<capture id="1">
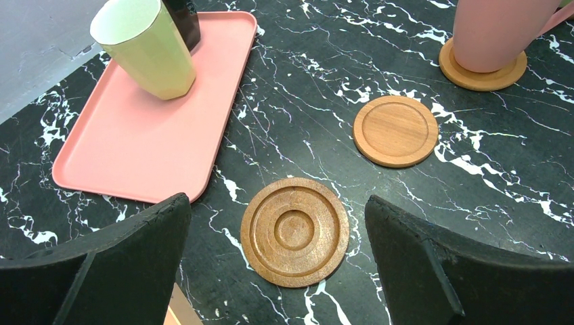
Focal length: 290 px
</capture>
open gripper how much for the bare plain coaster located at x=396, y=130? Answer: 8.9cm
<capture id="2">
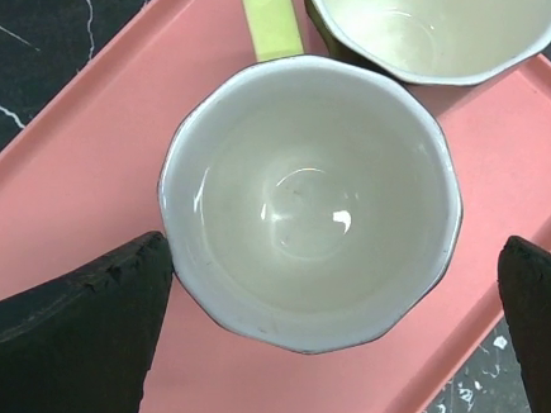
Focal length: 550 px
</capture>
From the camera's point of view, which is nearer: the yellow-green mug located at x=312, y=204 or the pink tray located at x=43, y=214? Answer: The yellow-green mug
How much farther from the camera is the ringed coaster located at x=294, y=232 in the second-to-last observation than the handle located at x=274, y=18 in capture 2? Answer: 12.8cm
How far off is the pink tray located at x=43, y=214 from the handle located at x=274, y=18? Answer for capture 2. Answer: 16.1cm
